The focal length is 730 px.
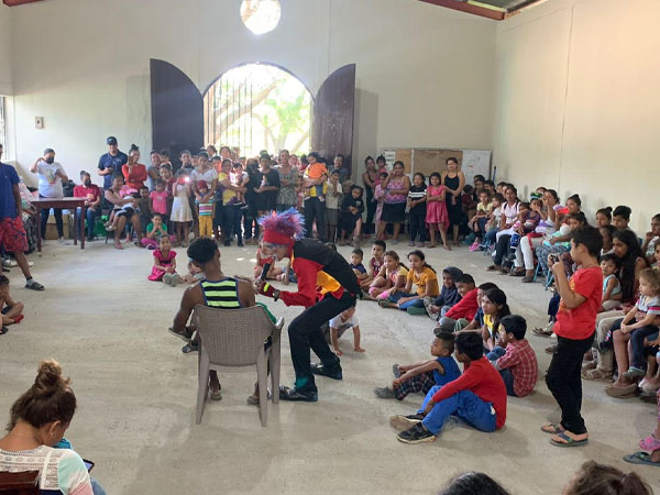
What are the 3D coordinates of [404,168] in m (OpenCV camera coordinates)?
(1.14, -1.21, 11.27)

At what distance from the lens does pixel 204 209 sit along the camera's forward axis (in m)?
10.1

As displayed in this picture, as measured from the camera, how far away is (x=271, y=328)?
400cm

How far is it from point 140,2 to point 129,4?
18 centimetres

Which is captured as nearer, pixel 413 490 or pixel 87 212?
pixel 413 490

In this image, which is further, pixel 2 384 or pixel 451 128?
pixel 451 128

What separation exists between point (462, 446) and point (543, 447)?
432 mm

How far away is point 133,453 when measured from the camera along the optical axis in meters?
3.69

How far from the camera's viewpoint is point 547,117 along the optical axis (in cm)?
1017

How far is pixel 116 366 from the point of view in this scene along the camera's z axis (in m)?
5.01

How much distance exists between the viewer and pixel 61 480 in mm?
2073

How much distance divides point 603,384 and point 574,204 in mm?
3815

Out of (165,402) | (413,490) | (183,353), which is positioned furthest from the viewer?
(183,353)

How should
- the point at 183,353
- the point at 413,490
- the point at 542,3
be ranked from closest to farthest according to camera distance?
the point at 413,490 < the point at 183,353 < the point at 542,3

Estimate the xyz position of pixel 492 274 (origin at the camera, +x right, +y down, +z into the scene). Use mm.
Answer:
(1907, 318, 8663)

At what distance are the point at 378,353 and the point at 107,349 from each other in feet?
6.69

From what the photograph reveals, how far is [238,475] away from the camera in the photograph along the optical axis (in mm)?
3484

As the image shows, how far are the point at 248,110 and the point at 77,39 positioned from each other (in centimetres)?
694

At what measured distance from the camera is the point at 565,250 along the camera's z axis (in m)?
7.67

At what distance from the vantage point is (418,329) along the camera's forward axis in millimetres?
6160

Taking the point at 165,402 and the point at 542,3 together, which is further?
the point at 542,3

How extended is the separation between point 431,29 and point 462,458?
9.43 meters

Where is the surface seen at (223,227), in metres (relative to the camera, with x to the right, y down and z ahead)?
(-1.51, -0.29, 10.30)
